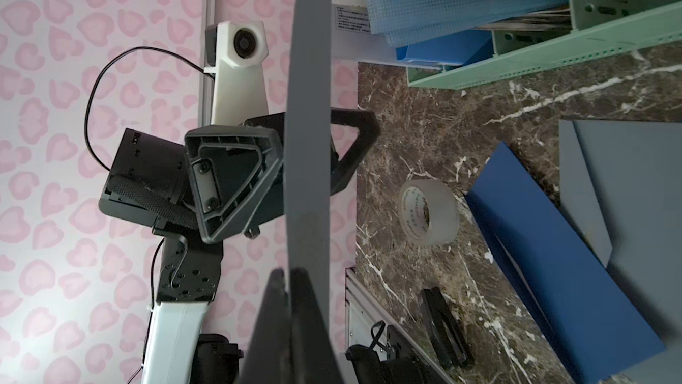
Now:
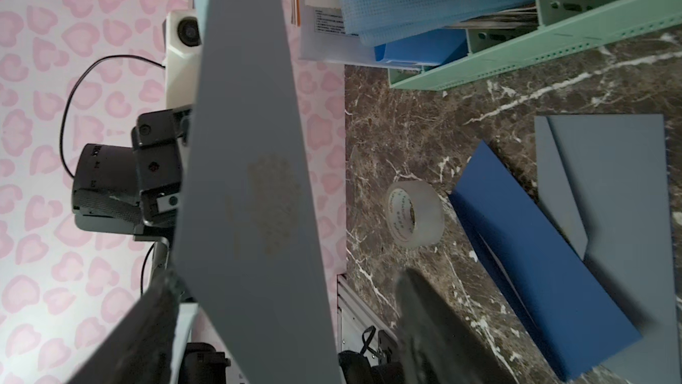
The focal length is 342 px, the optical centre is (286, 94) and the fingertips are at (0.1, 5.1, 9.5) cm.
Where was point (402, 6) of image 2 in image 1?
[429, 6]
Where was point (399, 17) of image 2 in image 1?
[426, 17]
